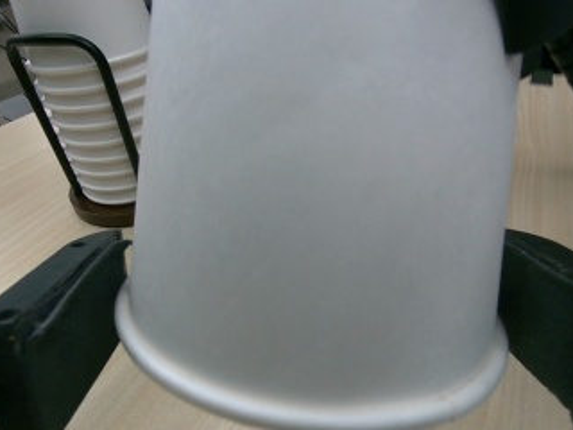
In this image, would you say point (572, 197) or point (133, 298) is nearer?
point (133, 298)

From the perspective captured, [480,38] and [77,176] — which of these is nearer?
[480,38]

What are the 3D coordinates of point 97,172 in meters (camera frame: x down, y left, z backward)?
(-0.028, 0.127, -0.255)

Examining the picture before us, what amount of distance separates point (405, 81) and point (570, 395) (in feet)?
0.205

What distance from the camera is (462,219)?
62mm

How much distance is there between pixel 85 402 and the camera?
0.172 meters

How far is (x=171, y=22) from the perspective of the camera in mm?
61

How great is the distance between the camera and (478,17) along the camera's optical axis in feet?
0.180

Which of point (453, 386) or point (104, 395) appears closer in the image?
point (453, 386)

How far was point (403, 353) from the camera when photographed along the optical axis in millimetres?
61

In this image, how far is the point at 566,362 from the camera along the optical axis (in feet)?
0.230

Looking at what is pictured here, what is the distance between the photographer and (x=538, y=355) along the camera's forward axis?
0.076 m

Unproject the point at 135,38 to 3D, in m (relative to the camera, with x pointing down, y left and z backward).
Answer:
(-0.105, 0.090, -0.226)

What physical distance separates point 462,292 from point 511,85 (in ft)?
0.116

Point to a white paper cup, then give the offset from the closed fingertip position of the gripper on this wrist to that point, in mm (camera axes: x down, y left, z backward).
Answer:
(316, 223), offset (-5, 2, 57)

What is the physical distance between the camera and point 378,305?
59 mm

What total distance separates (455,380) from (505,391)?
0.420 ft

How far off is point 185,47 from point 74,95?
8.02 inches
